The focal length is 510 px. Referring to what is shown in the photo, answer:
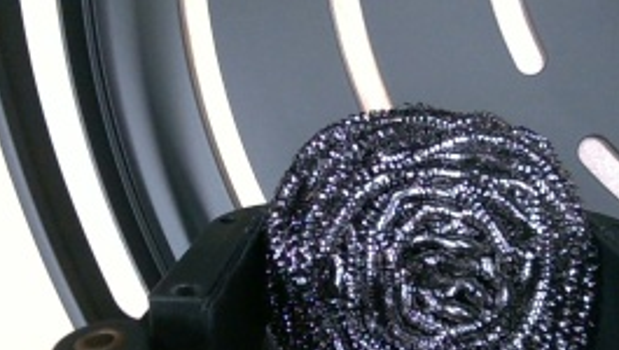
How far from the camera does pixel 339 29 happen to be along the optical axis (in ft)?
0.45

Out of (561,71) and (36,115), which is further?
(36,115)

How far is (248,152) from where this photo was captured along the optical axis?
13.9 cm

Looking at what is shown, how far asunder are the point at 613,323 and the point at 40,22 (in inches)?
6.31

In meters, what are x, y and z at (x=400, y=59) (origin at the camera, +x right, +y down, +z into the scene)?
(0.024, -0.030, 0.133)

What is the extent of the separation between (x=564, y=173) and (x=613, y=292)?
0.067ft

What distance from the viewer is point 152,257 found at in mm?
142

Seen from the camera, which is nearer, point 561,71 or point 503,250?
point 503,250

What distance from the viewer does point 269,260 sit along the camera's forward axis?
0.280ft

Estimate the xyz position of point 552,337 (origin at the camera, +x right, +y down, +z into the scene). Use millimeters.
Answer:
(38, 26, 75)

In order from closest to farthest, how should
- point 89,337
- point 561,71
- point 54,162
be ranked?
point 89,337 → point 561,71 → point 54,162

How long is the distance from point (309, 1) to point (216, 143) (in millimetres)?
46

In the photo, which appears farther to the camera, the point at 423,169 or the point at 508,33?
the point at 508,33

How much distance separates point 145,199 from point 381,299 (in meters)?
0.09

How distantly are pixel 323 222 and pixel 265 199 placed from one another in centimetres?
5.8

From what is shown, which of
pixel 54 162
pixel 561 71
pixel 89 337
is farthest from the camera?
pixel 54 162

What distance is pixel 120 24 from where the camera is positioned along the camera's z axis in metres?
0.15

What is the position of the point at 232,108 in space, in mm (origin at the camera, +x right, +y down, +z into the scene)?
(-20, -18, 141)

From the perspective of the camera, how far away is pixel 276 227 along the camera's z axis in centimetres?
8.5

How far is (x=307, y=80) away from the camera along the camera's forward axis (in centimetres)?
13.7

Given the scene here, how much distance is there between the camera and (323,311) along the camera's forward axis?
8.0 centimetres

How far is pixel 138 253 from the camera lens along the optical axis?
14.3 cm
